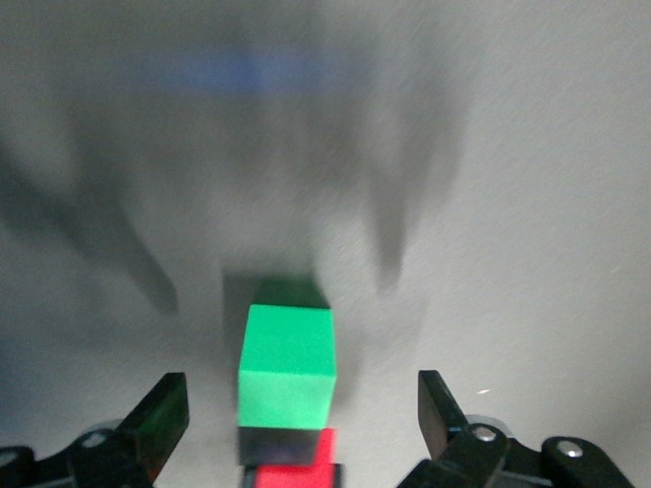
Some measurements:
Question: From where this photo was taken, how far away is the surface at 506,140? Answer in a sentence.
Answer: From the viewpoint of this photo, the surface at 506,140 is 13.3cm away.

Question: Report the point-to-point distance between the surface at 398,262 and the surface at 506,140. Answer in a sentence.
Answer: As the crow flies, the surface at 398,262 to the surface at 506,140 is 6.0cm.

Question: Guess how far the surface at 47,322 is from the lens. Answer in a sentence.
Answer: Along the camera's viewing axis, the surface at 47,322 is 16.8cm out.

